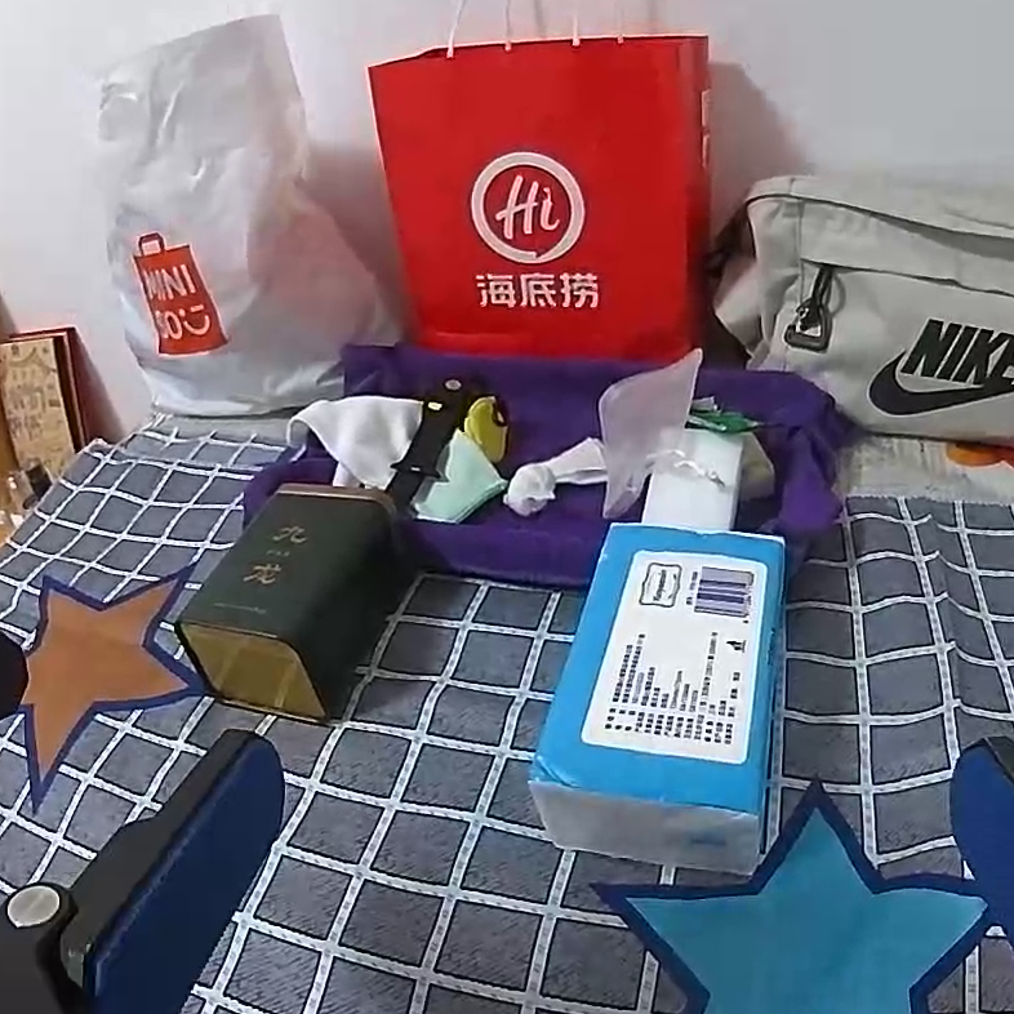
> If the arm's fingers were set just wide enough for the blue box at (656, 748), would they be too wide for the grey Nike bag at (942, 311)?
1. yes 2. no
2
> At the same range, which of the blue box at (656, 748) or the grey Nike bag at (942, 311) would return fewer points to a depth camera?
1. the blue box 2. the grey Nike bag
1
